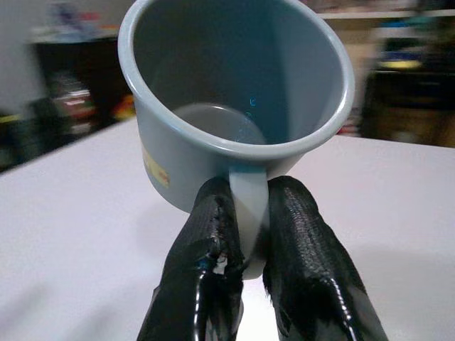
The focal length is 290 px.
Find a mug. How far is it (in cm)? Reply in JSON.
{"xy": [202, 101], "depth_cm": 16.9}
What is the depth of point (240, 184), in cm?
8.2
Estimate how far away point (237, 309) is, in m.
0.066
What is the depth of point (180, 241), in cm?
6.5
